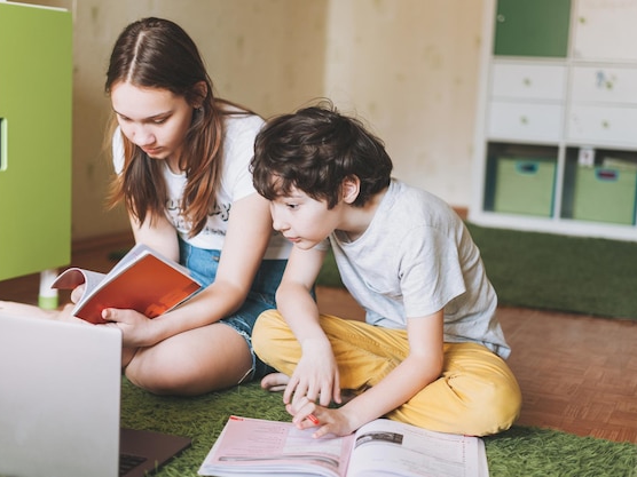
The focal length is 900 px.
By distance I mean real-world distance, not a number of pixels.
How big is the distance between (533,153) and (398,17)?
3.39 feet

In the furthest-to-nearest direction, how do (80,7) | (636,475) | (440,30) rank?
(440,30), (80,7), (636,475)

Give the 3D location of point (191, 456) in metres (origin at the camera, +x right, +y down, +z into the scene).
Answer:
(-0.19, 0.33, 1.37)

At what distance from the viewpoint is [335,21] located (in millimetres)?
4710

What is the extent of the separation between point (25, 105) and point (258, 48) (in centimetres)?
201

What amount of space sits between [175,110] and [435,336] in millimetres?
574

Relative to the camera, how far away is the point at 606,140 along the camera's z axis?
3.89 meters

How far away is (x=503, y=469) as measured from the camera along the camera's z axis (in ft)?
4.52

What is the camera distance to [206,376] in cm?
163

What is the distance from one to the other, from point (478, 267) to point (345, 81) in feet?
10.7

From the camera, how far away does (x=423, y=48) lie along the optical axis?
453 centimetres

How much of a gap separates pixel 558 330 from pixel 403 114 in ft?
7.93

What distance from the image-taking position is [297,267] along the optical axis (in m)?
1.62

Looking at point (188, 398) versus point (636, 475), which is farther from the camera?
point (188, 398)

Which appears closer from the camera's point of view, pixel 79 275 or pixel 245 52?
pixel 79 275

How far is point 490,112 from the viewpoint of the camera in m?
4.07

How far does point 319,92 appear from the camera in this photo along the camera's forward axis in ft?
15.6

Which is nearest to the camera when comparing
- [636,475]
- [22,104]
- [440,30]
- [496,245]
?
[636,475]

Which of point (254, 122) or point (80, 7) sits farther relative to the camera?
point (80, 7)

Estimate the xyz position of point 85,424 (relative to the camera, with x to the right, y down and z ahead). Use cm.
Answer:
(-30, 24, 116)

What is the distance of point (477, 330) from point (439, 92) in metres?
3.05

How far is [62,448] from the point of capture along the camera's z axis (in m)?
1.17

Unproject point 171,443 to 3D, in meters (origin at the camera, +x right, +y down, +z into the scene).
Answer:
(-0.23, 0.32, 1.40)
